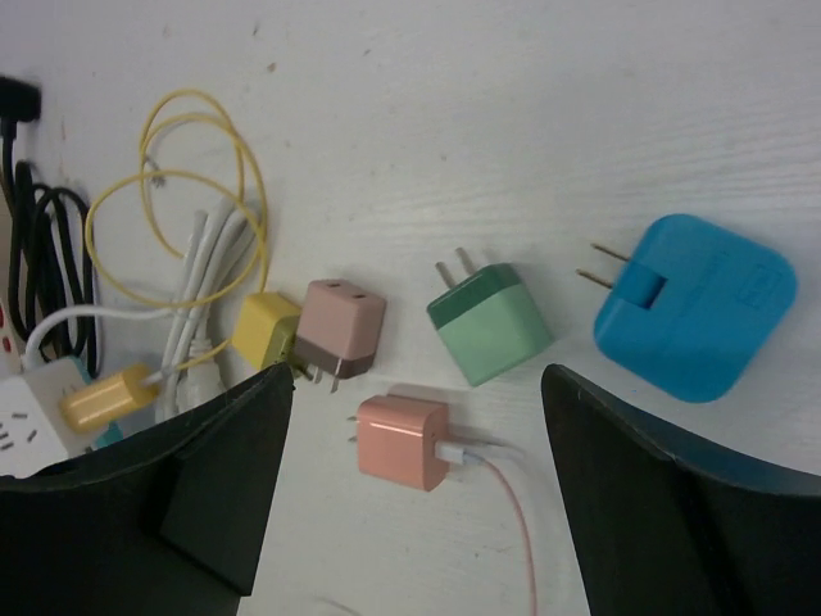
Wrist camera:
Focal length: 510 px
Q1. If the robot pushed the pink-brown plug at (341, 327) sideways toward the blue plug at (693, 307), would it push to the left or right, as seen by the camera?
1. left
2. right
A1. 2. right

Q2. After trading the spots of the yellow plug at (266, 327) and the salmon plug at (403, 442), which way would the yellow plug at (266, 327) have moved in the picture, left or right?
1. right
2. left
A2. 1. right

Q3. Which way should the wrist shift in the image, left or right, to go from hovering above the green plug at (494, 321) to hovering above the pink-brown plug at (341, 327)?
1. left
2. right
A3. 1. left

Q4. If the gripper drifted off the yellow plug at (266, 327) and ended up over the blue plug at (693, 307), which way did it drift, left or right?
1. left
2. right
A4. 2. right

Q5. Sorting by position in the frame with the highest in the image listed first, which of the salmon plug at (403, 442) or the pink-brown plug at (341, 327) comes first?
1. the salmon plug
2. the pink-brown plug
A5. 2. the pink-brown plug

Q6. Applying a synthetic depth-of-field filter focused right near the lens, which would lose less detail, the yellow plug at (266, 327) or the blue plug at (693, 307)?
1. the yellow plug
2. the blue plug
A6. 2. the blue plug

